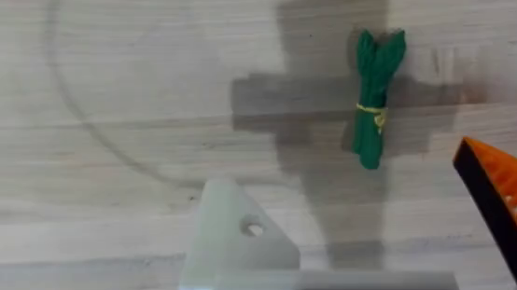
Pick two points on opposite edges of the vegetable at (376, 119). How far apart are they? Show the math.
Real span: about 10.3 cm
Edges: (374, 169), (382, 33)
Span in the image = sqrt((382 - 374)^2 + (169 - 33)^2) = 136 px
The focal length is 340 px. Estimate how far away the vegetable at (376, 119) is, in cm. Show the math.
Distance from the camera = focal length * real span / span in the image = 340 * 10.3 / 136 = 25.8 cm
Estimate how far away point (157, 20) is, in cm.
24.7
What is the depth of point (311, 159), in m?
0.29
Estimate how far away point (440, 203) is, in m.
0.31
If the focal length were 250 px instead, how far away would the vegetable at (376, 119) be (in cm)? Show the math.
Distance from the camera = focal length * real span / span in the image = 250 * 10.3 / 136 = 18.9 cm
